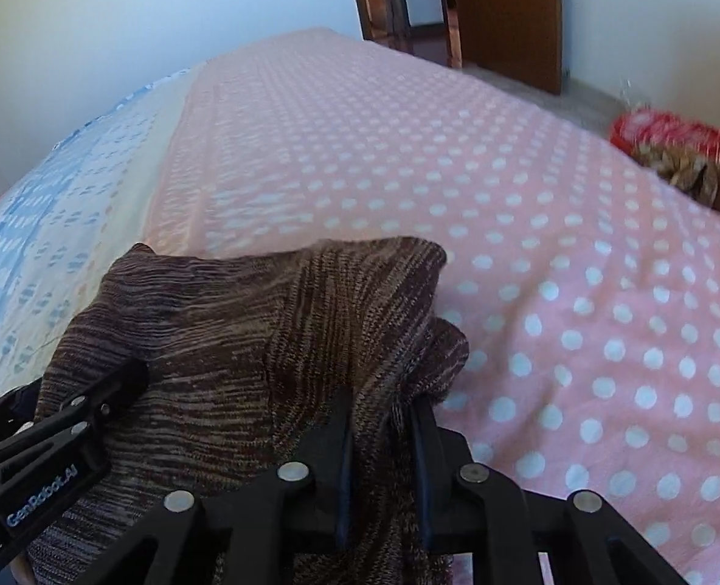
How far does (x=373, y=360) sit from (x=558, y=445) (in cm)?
7.5

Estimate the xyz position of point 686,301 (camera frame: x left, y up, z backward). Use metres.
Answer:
(-0.158, -0.003, -0.130)

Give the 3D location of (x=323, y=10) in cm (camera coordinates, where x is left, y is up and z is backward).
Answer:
(23.1, 161.8, -168.9)

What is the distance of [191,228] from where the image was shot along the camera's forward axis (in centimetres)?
26.3

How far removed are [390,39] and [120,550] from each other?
417.3cm

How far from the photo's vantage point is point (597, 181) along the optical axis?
202mm

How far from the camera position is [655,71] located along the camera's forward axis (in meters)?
1.04

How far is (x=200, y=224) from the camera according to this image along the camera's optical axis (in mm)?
262

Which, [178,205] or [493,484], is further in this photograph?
[178,205]

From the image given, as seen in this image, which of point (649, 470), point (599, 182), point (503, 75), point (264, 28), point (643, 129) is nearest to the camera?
point (649, 470)

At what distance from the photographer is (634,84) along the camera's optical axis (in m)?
1.20

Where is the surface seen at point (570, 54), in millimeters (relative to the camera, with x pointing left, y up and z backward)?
(-1111, 1308, -1478)

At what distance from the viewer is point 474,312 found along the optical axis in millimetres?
155

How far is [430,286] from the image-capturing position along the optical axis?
0.388 ft

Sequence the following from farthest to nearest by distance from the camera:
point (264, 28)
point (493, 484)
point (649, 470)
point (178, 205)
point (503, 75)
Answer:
point (503, 75) → point (264, 28) → point (178, 205) → point (649, 470) → point (493, 484)

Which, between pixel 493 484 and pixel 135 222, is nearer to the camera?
pixel 493 484

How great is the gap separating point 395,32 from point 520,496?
4174mm

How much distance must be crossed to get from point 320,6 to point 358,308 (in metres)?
2.27

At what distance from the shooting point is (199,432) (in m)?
0.12

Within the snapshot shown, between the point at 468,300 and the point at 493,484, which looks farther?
the point at 468,300

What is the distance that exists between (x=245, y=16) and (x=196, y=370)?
2.21m

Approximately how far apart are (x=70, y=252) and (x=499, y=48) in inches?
98.06

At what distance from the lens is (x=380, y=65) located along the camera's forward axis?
462mm
